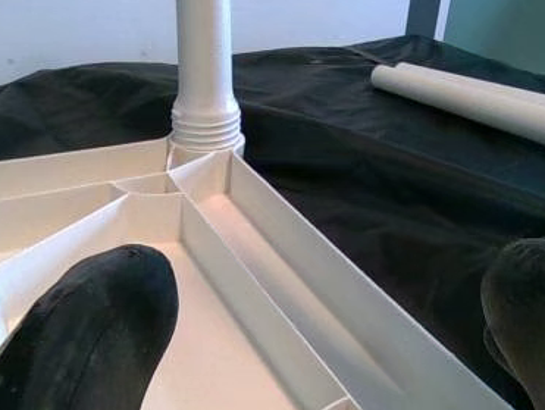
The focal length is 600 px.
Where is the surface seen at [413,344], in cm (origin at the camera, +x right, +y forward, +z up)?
(5.4, 22.1, -5.3)

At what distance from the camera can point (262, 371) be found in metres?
0.251

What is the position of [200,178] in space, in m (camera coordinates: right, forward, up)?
(-0.043, 0.363, 0.016)

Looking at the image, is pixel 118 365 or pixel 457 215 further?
pixel 457 215

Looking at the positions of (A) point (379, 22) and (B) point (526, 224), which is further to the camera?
(A) point (379, 22)

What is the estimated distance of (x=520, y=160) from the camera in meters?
0.434

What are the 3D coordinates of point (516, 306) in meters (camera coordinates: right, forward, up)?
(0.038, 0.091, -0.016)

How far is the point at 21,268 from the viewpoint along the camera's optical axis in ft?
0.868

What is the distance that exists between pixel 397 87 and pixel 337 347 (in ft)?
1.063

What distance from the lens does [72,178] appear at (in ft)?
1.164

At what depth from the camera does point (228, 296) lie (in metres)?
0.287

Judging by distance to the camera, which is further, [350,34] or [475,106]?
[350,34]

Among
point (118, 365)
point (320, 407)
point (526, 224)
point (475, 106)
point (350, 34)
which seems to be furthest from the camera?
point (350, 34)

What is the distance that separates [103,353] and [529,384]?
63mm

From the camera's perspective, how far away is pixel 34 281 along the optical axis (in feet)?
0.892

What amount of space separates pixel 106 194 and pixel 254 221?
83 millimetres

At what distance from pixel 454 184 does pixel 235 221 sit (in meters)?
0.127

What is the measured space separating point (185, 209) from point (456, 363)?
0.587 ft

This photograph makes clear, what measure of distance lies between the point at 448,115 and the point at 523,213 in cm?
19.9

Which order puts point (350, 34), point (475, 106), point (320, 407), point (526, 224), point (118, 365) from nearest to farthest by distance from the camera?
1. point (118, 365)
2. point (320, 407)
3. point (526, 224)
4. point (475, 106)
5. point (350, 34)

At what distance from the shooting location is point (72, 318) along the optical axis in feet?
0.234

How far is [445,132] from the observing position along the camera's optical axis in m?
0.481

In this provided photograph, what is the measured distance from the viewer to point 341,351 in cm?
24.8
